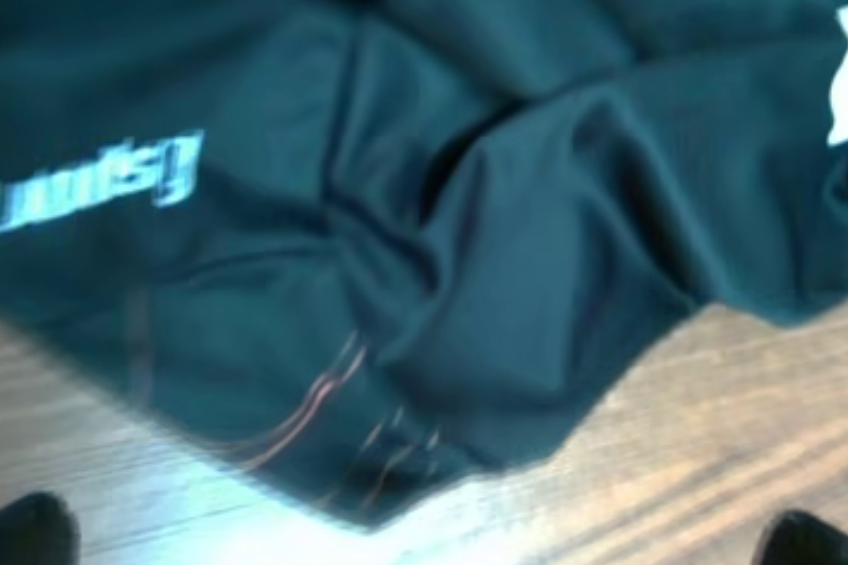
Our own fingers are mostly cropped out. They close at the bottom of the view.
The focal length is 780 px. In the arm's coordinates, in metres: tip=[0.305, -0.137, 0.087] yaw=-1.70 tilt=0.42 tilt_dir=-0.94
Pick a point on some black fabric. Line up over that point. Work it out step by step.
Black fabric: at (389, 80)
Where the gripper would land: (292, 336)
Gap right in the picture ≈ 0.023 m
Gap up in the picture ≈ 0.061 m
Picture right, in the arm's axes = (cos(yaw), sin(yaw)) = (cos(-1.70), sin(-1.70)) = (-0.129, -0.992)
Picture up, in the arm's axes = (-sin(yaw), cos(yaw)) = (0.992, -0.129)
Move = gap right × picture right + gap up × picture up = 0.023 × (-0.129, -0.992) + 0.061 × (0.992, -0.129) = (0.058, -0.031) m
New position = tip + move = (0.305, -0.137) + (0.058, -0.031) = (0.363, -0.168) m
Length of the move = √(0.058² + (-0.031)²) = 0.066 m
Lined up before the move (within 0.02 m)? 0.066 ≥ 0.02, so no
